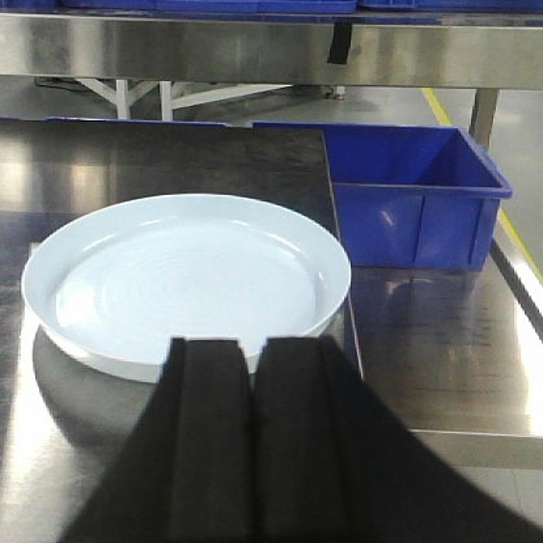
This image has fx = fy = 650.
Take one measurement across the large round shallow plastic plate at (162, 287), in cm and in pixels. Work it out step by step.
Real size ≈ 17.5 cm
Endpoints: (26, 304), (350, 265)
Size in pixels = √((350 - 26)² + (304 - 265)²) = 326 px
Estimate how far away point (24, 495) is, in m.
0.253
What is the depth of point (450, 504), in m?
0.073
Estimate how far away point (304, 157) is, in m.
0.577
